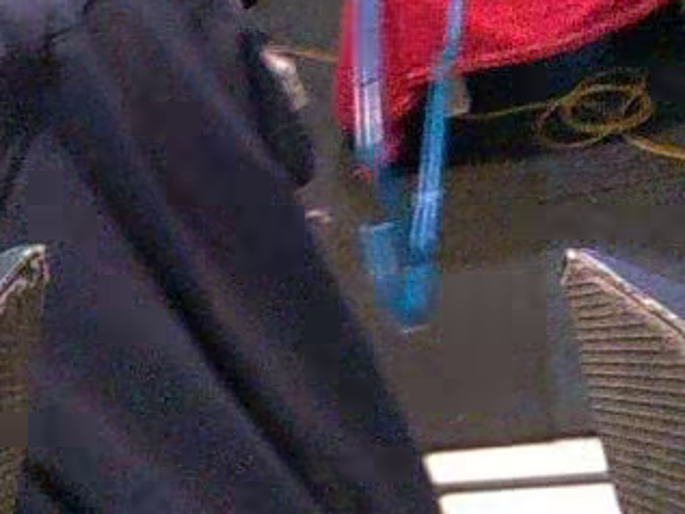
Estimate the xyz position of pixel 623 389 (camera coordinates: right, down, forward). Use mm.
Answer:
(31, 15, 106)

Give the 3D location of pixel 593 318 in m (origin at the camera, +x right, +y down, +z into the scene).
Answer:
(0.030, 0.007, 0.114)

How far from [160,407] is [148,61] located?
15.0 cm

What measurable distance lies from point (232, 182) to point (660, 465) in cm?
34.0

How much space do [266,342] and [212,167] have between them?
95mm

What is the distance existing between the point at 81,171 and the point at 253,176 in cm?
10.5

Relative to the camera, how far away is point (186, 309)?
1.321ft

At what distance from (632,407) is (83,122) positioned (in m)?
0.285

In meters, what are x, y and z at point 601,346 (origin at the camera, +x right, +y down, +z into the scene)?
(0.031, 0.010, 0.113)

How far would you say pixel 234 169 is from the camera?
1.382 ft

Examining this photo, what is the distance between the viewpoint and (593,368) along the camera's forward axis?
11.7 centimetres

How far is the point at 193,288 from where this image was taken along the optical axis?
39.9 cm

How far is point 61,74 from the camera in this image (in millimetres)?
338

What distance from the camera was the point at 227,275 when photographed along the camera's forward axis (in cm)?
42.8

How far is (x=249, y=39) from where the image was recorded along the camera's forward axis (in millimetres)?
461

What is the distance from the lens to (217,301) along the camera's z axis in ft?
1.356

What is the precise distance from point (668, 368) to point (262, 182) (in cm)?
35.0

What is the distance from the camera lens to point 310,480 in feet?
1.552
